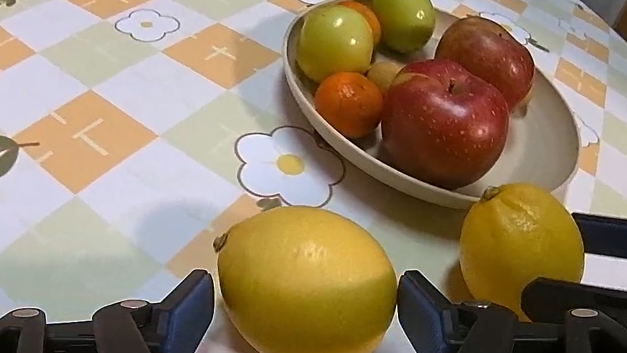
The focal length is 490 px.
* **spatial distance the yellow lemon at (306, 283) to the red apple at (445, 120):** 4.3 inches
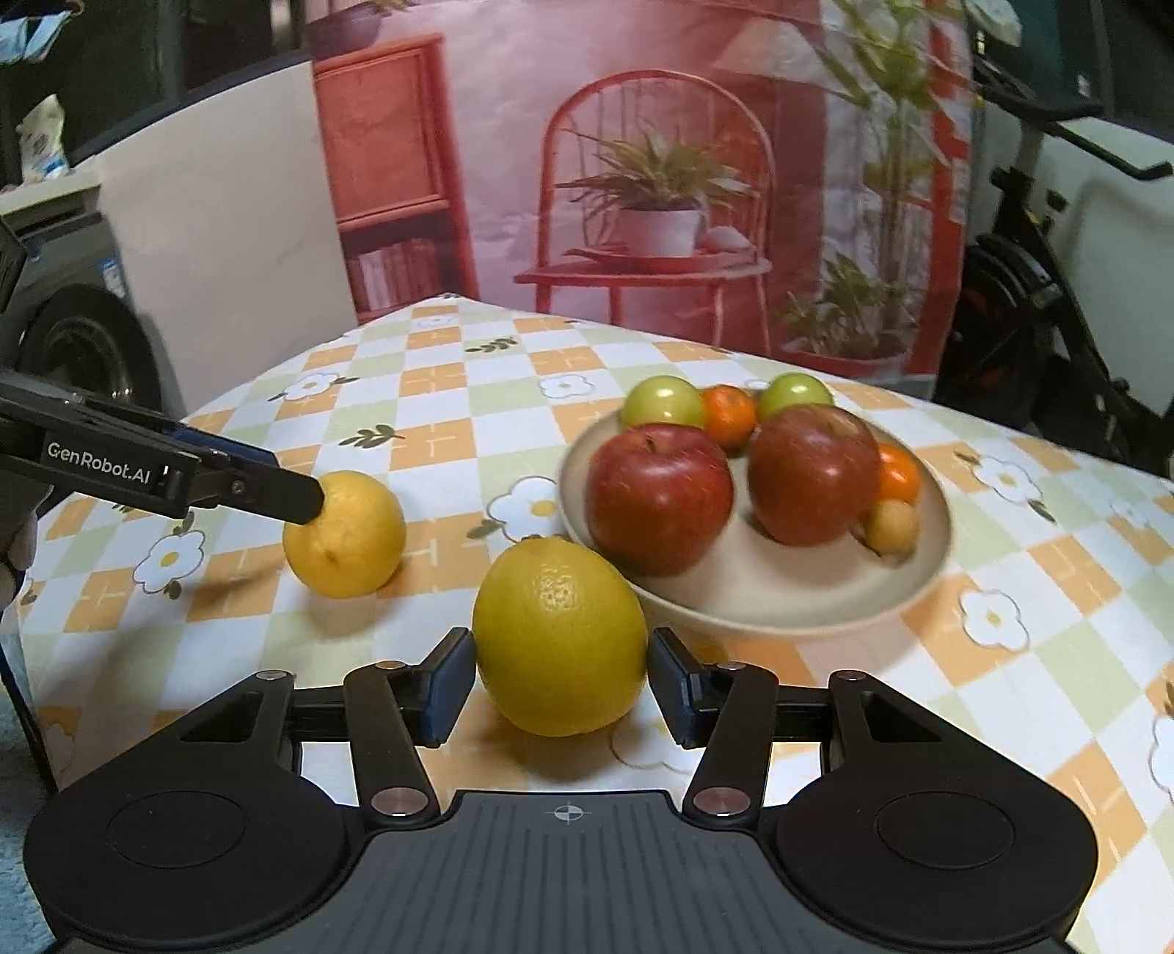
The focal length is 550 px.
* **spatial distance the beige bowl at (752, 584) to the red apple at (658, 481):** 2.7 inches
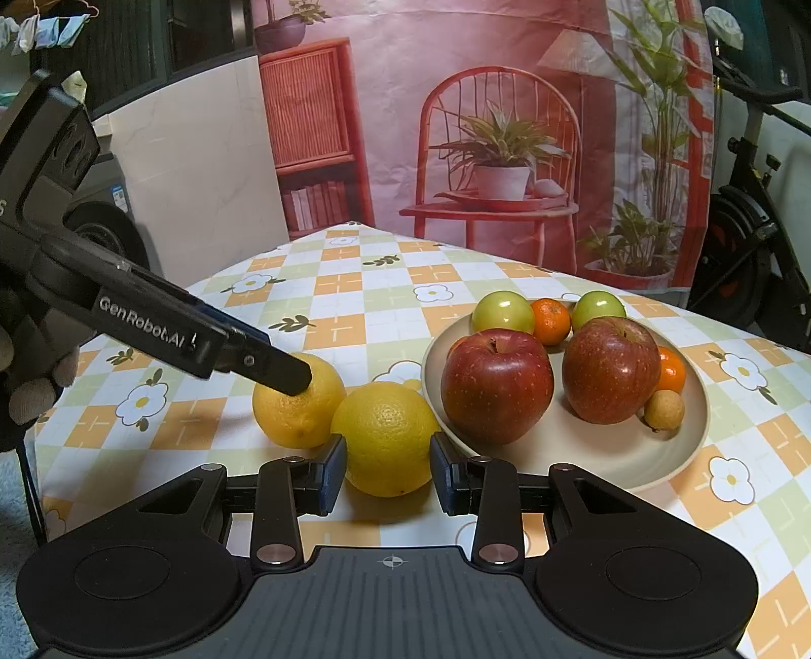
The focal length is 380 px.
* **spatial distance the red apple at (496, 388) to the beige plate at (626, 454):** 3.9 inches
